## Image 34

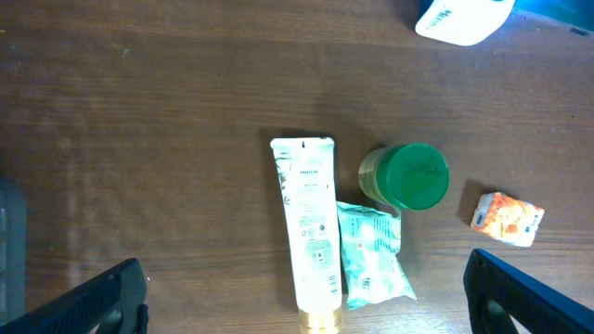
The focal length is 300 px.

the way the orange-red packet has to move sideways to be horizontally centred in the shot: left.
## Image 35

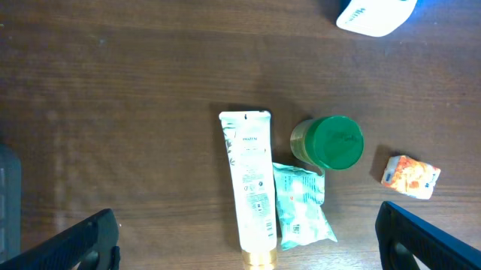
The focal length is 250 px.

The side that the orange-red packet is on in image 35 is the right.
